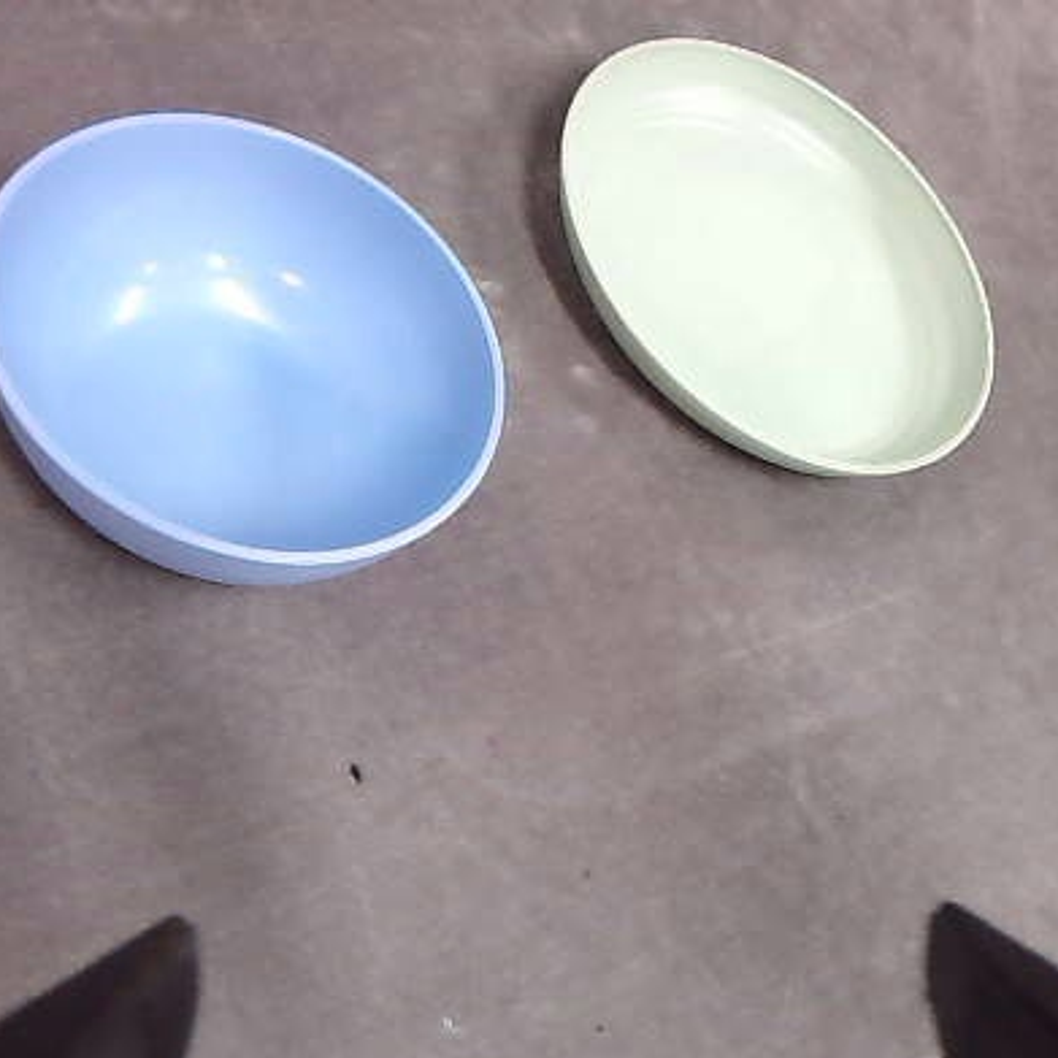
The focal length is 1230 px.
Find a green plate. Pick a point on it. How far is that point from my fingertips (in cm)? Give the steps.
Where the fingertips would meet: at (576, 946), depth ≈ 12.3 cm
Green plate: at (772, 258), depth ≈ 50.7 cm
Ahead = object depth - fingertip depth = 50.7 - 12.3 = 38.4 cm
Right of the fingertips ≈ 8.4 cm
Down from the fingertips ≈ -19.2 cm
Distance = √(ahead² + right² + down²) = √(38.4² + 8.4² + (-19.2)²) = 43.7 cm
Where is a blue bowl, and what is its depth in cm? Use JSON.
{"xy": [242, 363], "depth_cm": 36.7}
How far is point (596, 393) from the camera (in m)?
0.437
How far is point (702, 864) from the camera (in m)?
0.380
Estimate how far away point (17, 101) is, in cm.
37.6
